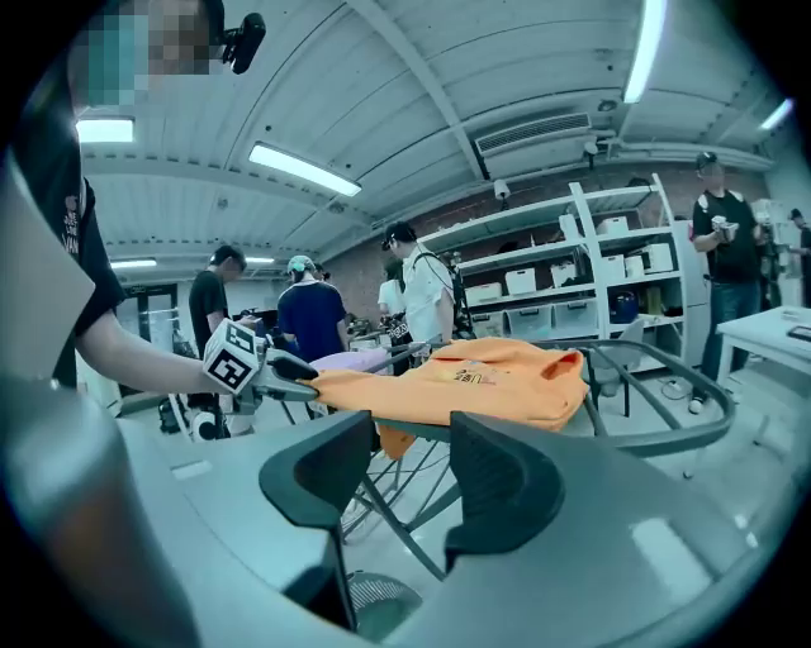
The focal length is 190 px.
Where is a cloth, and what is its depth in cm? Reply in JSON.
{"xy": [504, 379], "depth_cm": 33.0}
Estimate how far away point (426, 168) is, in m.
2.15
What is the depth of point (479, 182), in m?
2.17
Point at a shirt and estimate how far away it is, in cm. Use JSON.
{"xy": [311, 306], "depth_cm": 111.6}
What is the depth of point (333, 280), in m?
4.02
